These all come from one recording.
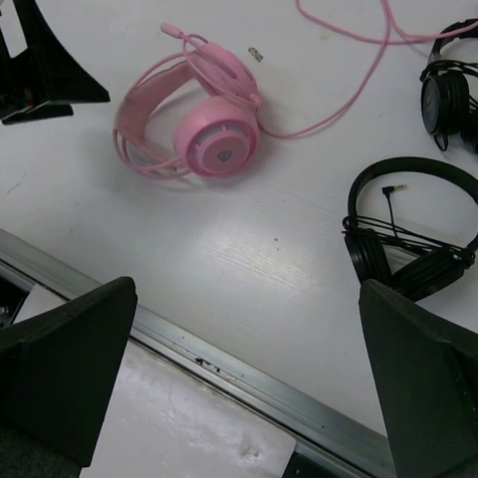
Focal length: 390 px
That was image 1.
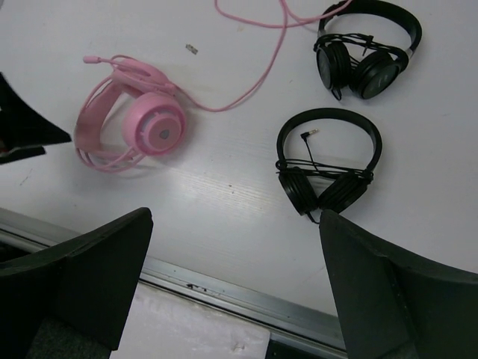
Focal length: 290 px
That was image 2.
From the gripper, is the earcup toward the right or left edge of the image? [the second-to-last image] right
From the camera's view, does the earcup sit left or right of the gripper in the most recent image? left
